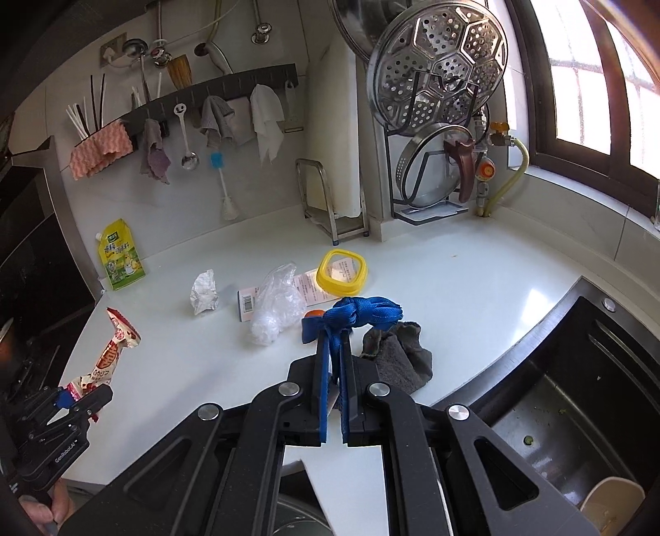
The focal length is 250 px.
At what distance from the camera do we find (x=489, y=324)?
279 millimetres

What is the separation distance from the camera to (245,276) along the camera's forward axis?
1.556 feet

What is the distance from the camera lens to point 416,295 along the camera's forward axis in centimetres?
35.3

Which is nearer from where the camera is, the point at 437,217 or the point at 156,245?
the point at 437,217

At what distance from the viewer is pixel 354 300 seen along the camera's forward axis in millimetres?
119

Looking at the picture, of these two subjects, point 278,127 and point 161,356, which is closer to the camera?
point 161,356

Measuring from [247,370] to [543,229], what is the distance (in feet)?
2.052

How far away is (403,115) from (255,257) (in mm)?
406

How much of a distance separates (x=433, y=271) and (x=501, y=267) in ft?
0.435

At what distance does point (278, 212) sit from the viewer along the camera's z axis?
26.22 inches

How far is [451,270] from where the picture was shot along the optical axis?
1.273ft

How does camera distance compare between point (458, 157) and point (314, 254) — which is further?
point (314, 254)

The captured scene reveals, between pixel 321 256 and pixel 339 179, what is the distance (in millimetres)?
151

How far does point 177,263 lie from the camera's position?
588 mm

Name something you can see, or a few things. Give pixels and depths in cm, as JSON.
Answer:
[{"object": "countertop", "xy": [453, 280], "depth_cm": 36.5}, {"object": "grey rag", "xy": [400, 358], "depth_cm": 22.7}, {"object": "blue strap", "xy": [354, 315], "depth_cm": 11.3}]

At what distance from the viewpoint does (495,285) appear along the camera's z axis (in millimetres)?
338

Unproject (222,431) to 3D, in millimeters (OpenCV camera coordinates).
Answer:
(-34, 46, 63)

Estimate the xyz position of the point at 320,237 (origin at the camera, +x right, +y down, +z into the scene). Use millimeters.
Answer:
(-26, -100, 568)
